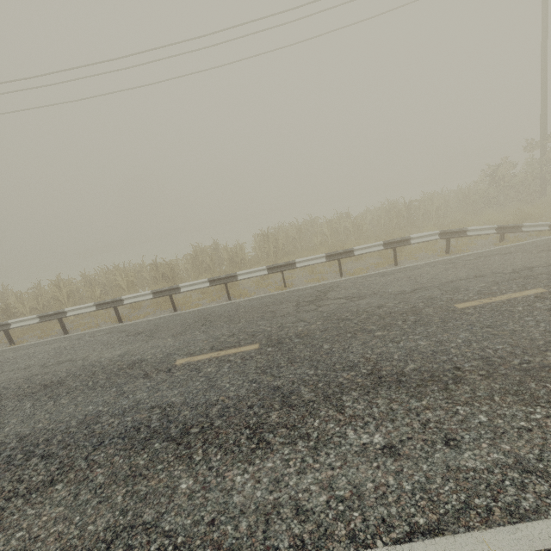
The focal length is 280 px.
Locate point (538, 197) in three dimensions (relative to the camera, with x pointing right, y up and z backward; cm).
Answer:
(1464, 434, -1534)

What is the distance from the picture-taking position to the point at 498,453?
277 cm

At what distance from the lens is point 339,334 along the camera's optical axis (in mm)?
5480

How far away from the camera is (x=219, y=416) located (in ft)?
13.2

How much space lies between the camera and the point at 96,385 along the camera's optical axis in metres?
5.53

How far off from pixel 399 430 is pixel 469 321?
2874 mm

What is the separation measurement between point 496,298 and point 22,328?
54.1 ft

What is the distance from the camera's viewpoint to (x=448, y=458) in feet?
9.26

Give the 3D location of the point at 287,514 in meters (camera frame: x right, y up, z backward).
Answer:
(0.11, -2.29, -2.65)

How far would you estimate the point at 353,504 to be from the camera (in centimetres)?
262

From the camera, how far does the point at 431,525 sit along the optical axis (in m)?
2.35

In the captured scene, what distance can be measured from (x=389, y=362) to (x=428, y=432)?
1312 mm

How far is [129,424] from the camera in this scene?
4.25 metres

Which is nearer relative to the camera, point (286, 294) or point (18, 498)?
point (18, 498)

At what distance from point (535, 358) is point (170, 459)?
509 centimetres

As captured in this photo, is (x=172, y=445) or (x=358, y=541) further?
(x=172, y=445)

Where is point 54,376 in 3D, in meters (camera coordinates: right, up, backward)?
(-5.05, -2.31, -6.30)

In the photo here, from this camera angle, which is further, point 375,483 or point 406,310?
point 406,310

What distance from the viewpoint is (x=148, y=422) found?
420 centimetres

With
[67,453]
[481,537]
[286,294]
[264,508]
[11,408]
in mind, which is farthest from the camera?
[286,294]

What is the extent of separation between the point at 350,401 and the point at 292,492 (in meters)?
1.38

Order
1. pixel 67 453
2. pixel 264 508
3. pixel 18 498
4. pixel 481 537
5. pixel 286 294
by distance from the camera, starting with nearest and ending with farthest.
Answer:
pixel 481 537
pixel 264 508
pixel 18 498
pixel 67 453
pixel 286 294
